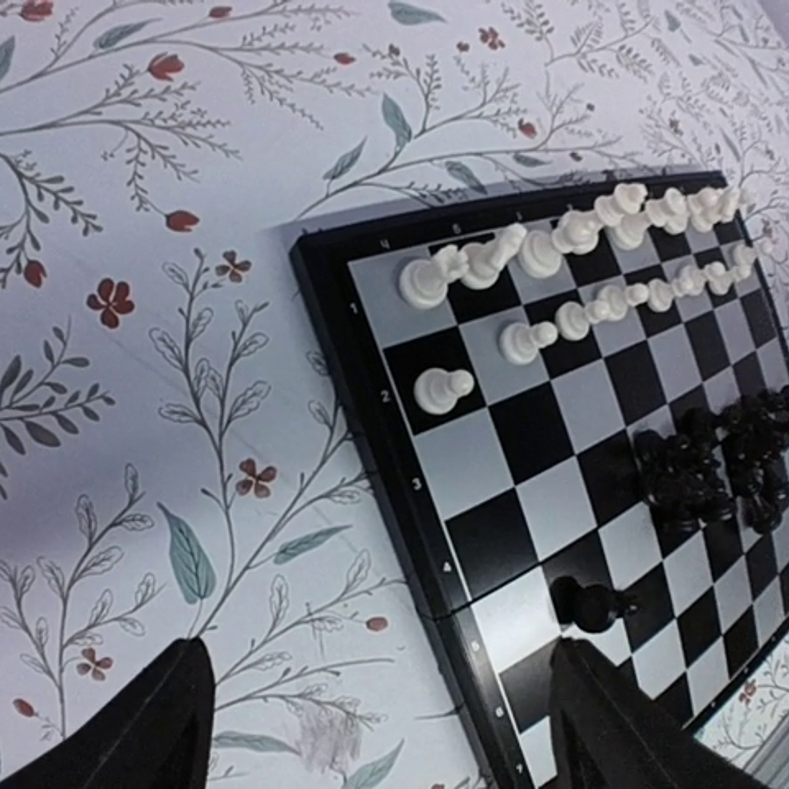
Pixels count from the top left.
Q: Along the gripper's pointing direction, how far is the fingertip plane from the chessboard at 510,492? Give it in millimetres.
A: Something like 102 mm.
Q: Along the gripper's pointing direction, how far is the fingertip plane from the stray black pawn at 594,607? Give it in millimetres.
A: Something like 75 mm.
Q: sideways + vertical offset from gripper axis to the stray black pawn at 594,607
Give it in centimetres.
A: Move 8.0 cm to the right and 7.1 cm down.
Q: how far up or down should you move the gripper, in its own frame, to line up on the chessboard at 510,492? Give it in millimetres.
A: The gripper's vertical error to the chessboard at 510,492, expressed in its own frame, is 34 mm down.
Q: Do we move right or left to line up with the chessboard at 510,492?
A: It's right for the chessboard at 510,492.
